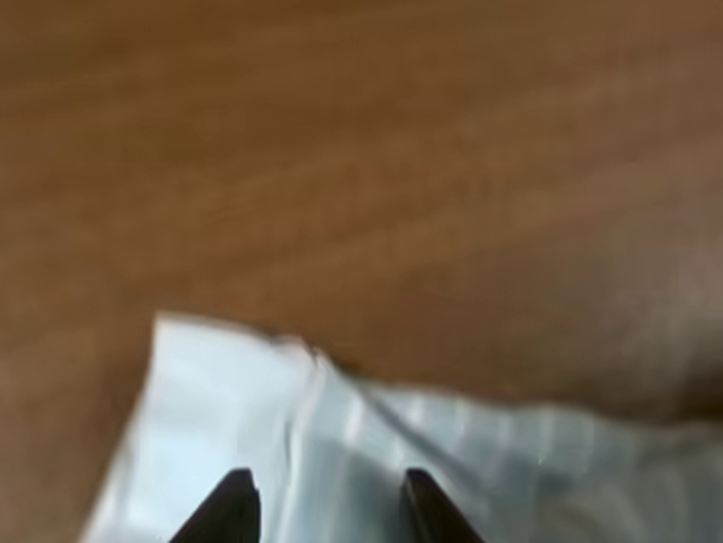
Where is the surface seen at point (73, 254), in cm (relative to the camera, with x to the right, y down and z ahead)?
(-6.9, -0.4, 15.5)

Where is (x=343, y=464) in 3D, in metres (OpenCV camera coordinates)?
(-0.004, 0.043, 0.146)

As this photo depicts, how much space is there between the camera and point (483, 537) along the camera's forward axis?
14.5cm

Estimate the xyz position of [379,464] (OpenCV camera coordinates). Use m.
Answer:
(0.004, 0.043, 0.147)

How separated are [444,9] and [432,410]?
12.2 cm

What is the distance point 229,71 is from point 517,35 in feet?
0.29

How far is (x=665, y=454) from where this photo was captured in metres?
0.16

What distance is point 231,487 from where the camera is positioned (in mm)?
85

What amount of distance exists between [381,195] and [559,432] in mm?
73

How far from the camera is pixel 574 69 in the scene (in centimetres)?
19.9

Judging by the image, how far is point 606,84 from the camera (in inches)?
7.83

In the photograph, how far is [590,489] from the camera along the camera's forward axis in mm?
152

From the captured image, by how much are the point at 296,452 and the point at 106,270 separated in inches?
2.45

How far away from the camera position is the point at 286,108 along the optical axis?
0.18 meters

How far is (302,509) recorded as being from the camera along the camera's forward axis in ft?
0.46

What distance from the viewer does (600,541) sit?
0.486 feet

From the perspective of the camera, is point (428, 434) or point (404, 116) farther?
point (404, 116)

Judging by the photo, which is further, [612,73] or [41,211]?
[612,73]

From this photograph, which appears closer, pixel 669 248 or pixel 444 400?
pixel 444 400

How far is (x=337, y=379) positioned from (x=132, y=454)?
48 millimetres

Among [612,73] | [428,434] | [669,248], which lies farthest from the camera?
[612,73]

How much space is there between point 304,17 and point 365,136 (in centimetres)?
4.3

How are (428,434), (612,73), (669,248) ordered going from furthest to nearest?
(612,73) > (669,248) > (428,434)
